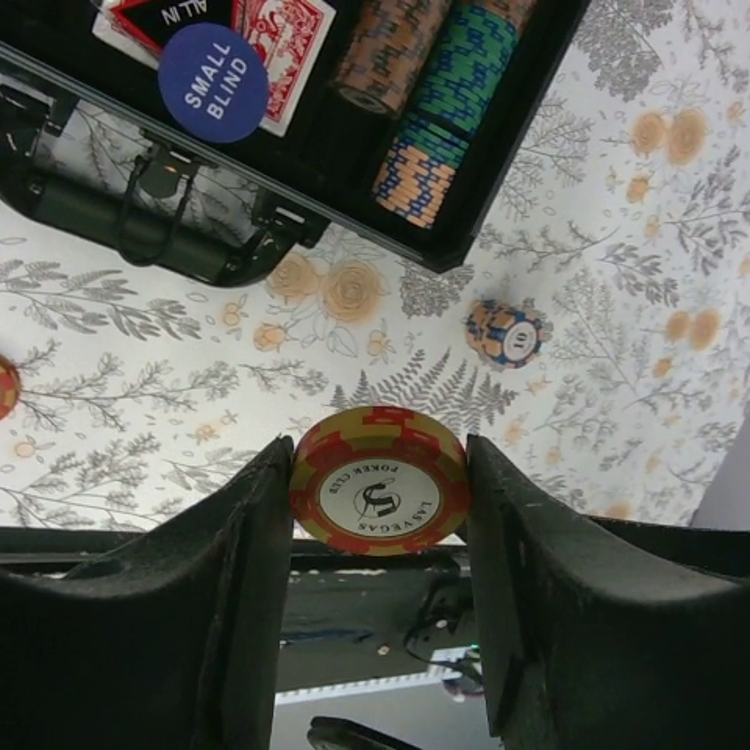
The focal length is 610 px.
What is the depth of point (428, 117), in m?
0.317
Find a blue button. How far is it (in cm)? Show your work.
Location: (214, 83)
Edge pixels: (158, 82), (267, 82)
Size in the image = 267 - 158 = 109 px
Physical size ≈ 4.7 cm
Depth = focal length · physical size / size in the image = 610 · 4.7 / 109 = 26.3 cm
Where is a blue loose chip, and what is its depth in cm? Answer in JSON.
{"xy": [508, 332], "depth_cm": 40.7}
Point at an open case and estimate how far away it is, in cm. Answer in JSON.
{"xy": [403, 238], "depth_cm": 33.1}
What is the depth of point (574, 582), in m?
0.066
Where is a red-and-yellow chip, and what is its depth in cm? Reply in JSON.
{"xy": [380, 497], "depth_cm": 13.2}
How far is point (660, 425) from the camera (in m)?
0.585
